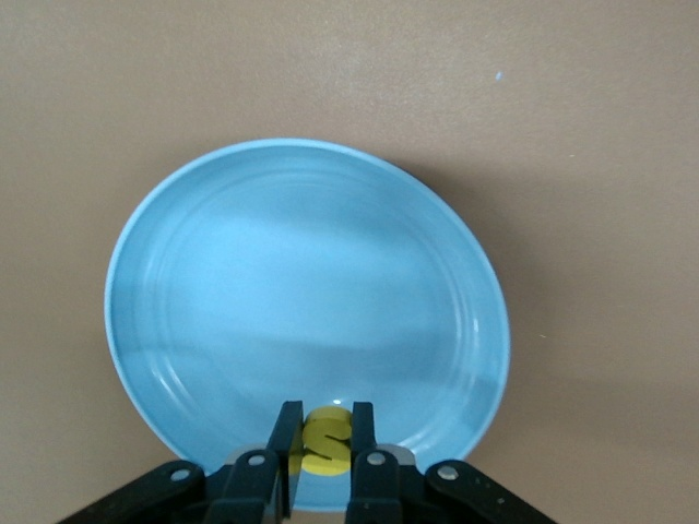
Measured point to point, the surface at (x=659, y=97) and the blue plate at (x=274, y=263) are 18.7 cm apart.
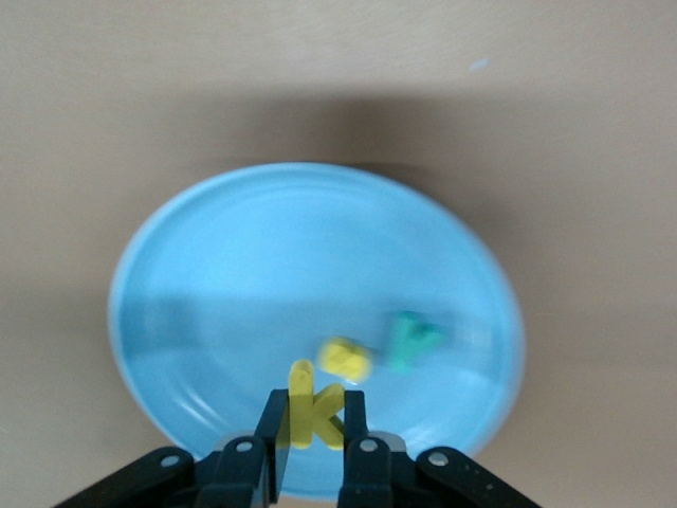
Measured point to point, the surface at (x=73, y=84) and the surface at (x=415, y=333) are 19.5 cm apart.
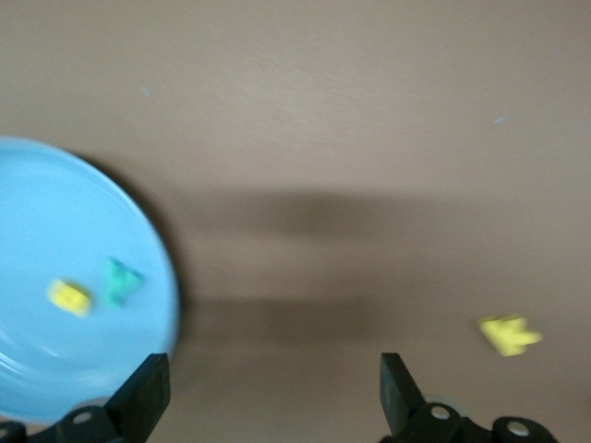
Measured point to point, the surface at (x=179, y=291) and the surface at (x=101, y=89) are 14.8 cm apart.
